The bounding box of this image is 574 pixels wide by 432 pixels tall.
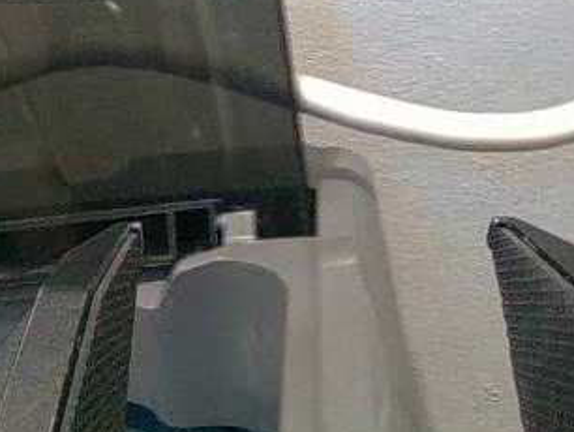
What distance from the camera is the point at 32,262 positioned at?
373mm

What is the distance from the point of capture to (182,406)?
0.373 meters

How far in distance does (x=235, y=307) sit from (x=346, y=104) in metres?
0.105

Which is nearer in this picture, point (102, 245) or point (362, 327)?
point (102, 245)

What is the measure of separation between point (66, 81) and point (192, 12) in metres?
0.073

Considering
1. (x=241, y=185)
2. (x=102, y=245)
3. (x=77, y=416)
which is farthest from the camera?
(x=241, y=185)

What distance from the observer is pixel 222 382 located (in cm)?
35.3

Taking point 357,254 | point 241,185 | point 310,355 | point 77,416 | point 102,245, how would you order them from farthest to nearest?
1. point 241,185
2. point 357,254
3. point 310,355
4. point 102,245
5. point 77,416

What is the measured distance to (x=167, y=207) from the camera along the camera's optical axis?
358mm

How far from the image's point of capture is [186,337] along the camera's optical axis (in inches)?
13.77

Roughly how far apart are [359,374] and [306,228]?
0.119m

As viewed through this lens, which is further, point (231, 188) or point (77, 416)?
point (231, 188)

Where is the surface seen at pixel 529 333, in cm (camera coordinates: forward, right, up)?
(10.5, 3.2, -1.5)

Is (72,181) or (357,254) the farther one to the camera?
(72,181)

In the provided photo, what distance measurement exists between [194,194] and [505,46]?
251mm

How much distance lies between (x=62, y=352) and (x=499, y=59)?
46.9 cm

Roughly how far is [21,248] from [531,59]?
0.343 meters

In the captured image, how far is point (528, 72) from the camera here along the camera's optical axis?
0.507 m

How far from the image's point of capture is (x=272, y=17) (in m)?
0.331

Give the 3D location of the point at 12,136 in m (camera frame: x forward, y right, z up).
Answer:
(0.374, -0.139, 0.040)

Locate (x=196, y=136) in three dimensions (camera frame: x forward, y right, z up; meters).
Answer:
(0.359, -0.044, 0.038)

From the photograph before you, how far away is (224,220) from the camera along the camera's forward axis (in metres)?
0.354

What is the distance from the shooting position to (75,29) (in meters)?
0.347
